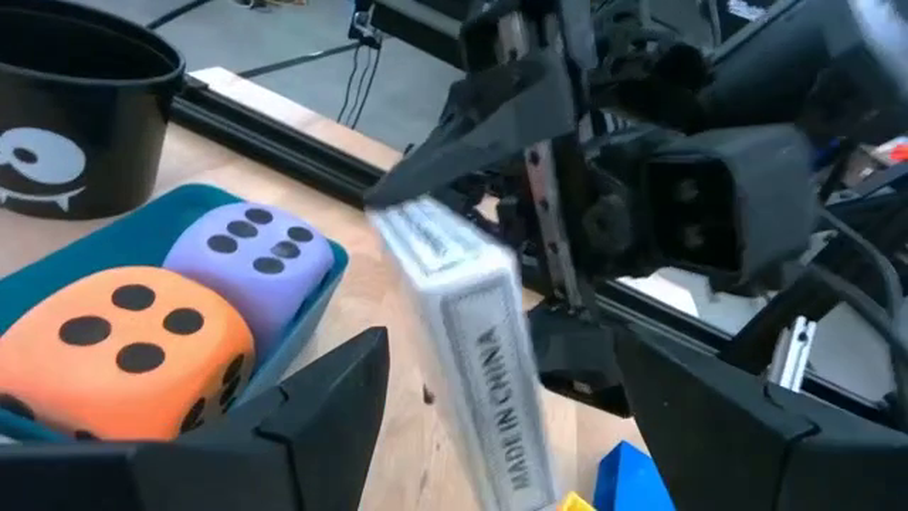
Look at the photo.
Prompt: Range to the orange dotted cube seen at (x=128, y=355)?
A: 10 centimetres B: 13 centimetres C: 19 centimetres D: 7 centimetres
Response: C: 19 centimetres

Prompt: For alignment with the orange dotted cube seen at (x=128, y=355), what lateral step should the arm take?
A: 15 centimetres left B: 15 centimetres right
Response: A: 15 centimetres left

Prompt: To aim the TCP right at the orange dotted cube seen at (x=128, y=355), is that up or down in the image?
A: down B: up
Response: A: down

